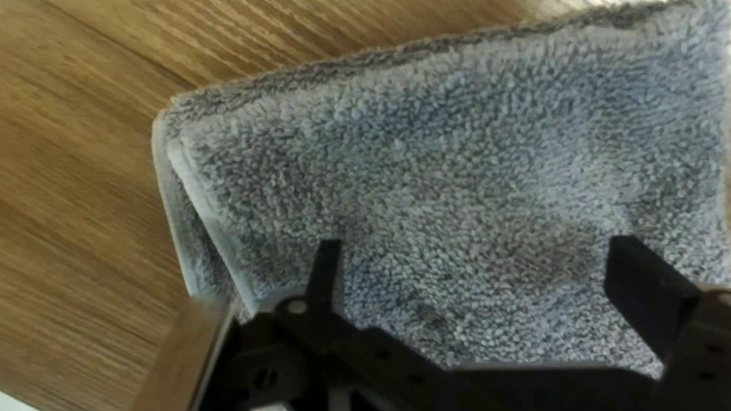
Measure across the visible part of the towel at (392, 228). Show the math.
True size ≈ 20.4 cm
Edge pixels: (180, 263), (724, 175)
Size in pixels = √((724 - 180)² + (263 - 175)²) = 551 px
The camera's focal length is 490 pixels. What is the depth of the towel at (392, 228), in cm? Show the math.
Distance = focal length · true size / size in pixels = 490 · 20.4 / 551 = 18.1 cm
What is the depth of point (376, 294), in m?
0.186
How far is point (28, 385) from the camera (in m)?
0.223
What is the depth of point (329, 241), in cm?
15.1
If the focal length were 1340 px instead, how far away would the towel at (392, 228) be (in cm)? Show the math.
Distance = focal length · true size / size in pixels = 1340 · 20.4 / 551 = 49.6 cm
